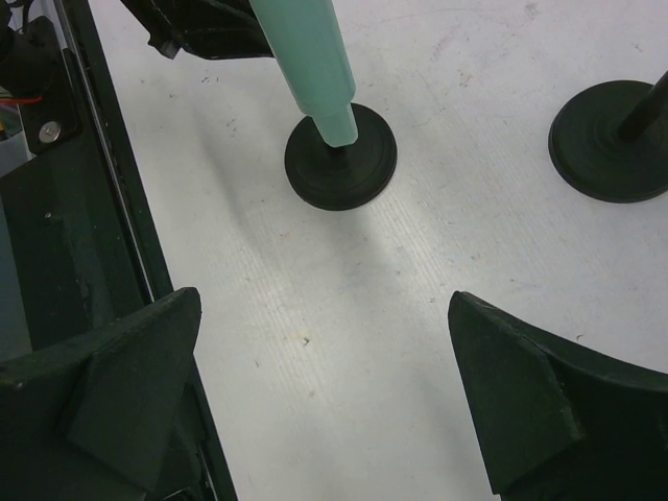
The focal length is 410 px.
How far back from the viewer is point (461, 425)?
0.324m

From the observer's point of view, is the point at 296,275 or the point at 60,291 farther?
the point at 60,291

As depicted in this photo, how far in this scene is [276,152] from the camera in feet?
1.384

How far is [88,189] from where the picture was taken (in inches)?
18.15

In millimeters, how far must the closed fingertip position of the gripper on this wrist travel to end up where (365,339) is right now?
218

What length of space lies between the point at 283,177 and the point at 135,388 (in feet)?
1.083

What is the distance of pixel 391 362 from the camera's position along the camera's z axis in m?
0.347

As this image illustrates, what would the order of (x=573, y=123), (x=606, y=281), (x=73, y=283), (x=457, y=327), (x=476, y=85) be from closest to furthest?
(x=457, y=327) < (x=606, y=281) < (x=573, y=123) < (x=476, y=85) < (x=73, y=283)

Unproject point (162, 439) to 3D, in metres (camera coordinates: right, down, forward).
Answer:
(-0.048, 0.055, 0.116)

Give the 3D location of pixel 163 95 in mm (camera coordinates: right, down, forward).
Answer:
(-196, -178, 474)

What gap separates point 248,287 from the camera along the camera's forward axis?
0.392m

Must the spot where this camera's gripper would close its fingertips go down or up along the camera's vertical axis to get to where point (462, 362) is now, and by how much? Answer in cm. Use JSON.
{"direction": "down", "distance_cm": 1.8}

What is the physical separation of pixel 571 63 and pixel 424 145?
15.6cm

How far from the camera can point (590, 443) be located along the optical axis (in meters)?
0.069

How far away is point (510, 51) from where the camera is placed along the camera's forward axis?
395mm

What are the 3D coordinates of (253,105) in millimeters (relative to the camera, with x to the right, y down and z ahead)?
(-85, -155, 443)

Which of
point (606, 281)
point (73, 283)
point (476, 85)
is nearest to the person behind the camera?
point (606, 281)

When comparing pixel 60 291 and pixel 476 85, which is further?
pixel 60 291

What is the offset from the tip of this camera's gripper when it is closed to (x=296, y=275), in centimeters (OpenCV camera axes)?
(-3.0, 0.6, 23.5)

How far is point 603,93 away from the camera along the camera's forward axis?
35.3cm

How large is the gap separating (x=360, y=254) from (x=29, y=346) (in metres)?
0.361

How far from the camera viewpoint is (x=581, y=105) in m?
0.355

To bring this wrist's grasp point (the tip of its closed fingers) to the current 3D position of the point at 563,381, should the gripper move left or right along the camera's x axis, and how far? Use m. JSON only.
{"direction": "right", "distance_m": 0.047}

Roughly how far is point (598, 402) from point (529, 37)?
42.7 cm

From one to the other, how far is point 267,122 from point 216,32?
180 millimetres

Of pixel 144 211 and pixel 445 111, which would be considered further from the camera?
pixel 144 211

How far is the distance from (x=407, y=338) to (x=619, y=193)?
0.210m
